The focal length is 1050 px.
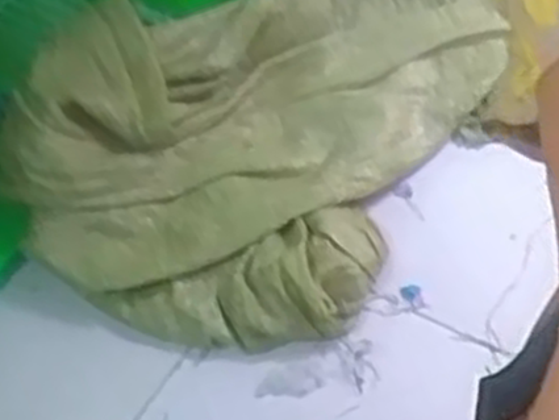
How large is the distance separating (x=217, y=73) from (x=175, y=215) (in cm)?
15.5

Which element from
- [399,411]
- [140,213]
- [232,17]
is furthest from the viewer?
[232,17]

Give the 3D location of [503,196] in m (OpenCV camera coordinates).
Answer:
(0.207, -0.012, 0.957)

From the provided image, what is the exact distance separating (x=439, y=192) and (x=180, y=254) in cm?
24.5

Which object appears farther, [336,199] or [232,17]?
[232,17]

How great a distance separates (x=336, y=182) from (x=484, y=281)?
0.156m

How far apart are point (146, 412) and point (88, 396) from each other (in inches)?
2.11

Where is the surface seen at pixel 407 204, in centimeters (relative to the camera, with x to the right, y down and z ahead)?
(11.6, -0.5, 94.8)

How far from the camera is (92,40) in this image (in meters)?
0.919

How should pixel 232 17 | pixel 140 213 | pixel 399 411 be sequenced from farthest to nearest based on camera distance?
pixel 232 17 → pixel 140 213 → pixel 399 411

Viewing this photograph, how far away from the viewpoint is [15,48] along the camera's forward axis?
3.561 feet

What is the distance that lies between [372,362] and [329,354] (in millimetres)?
37

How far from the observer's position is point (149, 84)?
946 millimetres

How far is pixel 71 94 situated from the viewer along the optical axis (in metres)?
0.905

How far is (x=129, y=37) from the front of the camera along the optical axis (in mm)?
945

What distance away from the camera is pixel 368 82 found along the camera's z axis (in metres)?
1.004

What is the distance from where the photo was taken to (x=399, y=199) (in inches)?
37.30

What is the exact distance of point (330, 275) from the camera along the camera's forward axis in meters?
0.868

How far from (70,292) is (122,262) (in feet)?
0.175

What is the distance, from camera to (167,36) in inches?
39.26

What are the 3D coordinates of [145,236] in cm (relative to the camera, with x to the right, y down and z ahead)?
(-11.5, 2.3, 91.5)

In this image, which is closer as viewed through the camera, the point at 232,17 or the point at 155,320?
the point at 155,320

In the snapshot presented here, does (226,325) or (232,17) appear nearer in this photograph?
(226,325)
